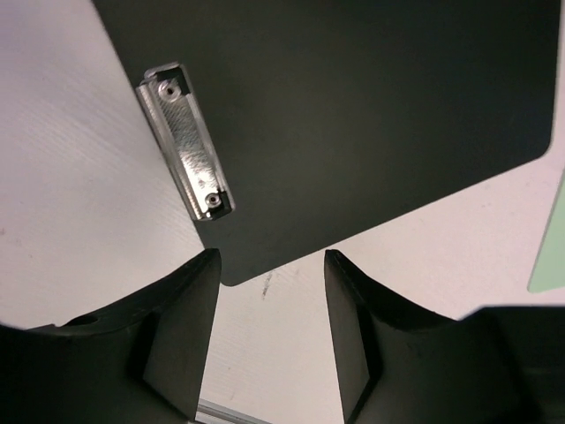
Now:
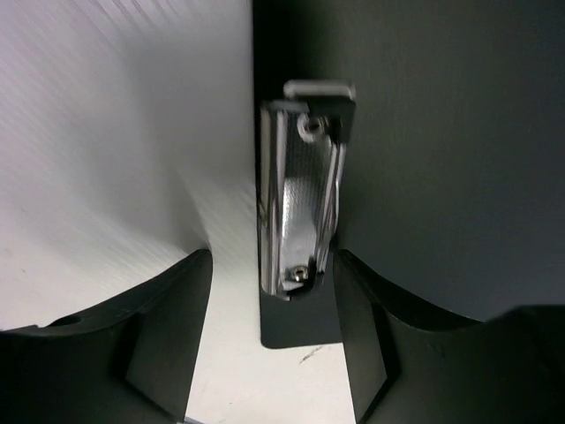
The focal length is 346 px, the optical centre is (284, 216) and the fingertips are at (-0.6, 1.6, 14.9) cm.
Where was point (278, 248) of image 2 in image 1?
[190, 184]
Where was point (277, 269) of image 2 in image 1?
[196, 201]
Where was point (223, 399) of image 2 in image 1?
[221, 363]
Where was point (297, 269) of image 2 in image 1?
[209, 197]
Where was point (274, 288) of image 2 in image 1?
[199, 215]
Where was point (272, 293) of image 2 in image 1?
[198, 218]
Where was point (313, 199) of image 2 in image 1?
[195, 141]
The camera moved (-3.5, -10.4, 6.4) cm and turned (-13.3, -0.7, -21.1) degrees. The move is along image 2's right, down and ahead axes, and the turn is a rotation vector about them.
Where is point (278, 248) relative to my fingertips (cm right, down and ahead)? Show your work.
Same point in image 1: (190, 184)
Lens distortion: small
With the camera's turn undone = (190, 184) rotated by (13.3, 0.7, 21.1) degrees = (223, 68)
Parallax in y = 68 - 248 = -180 px
Pixels from centre = 68 - 216 = -148 px
Depth = (focal length * move down - pixels from centre * move ahead) / parallax = (346 * (-10.4) - (-148) * 6.4) / (-180) = (-3598.4 - (-947.2)) / (-180) = -2651.2 / (-180) = 14.7 cm
Right of the camera = (x - centre x) * depth / focal length = (278 - 284) * 14.7 / 346 = -0.3 cm
Down from the camera = (y - centre y) * depth / focal length = (248 - 216) * 14.7 / 346 = 1.4 cm
From the fingertips = (right, down, depth) - fingertips = (-0.3, 1.4, 14.7) - (-0.6, 1.6, 14.9) = (0.3, -0.2, -0.2) cm
Between the fingers? yes
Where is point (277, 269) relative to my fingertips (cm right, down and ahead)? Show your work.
Same point in image 1: (196, 201)
Lens distortion: small
With the camera's turn undone = (196, 201) rotated by (13.3, 0.7, 21.1) degrees = (223, 88)
Parallax in y = 88 - 269 = -181 px
Pixels from centre = 88 - 216 = -128 px
Depth = (focal length * move down - pixels from centre * move ahead) / parallax = (346 * (-10.4) - (-128) * 6.4) / (-181) = (-3598.4 - (-819.2)) / (-181) = -2779.2 / (-181) = 15.4 cm
Right of the camera = (x - centre x) * depth / focal length = (277 - 284) * 15.4 / 346 = -0.3 cm
Down from the camera = (y - centre y) * depth / focal length = (269 - 216) * 15.4 / 346 = 2.4 cm
From the fingertips = (right, down, depth) - fingertips = (-0.3, 2.4, 15.4) - (-0.6, 1.6, 14.9) = (0.3, 0.8, 0.5) cm
Between the fingers? yes
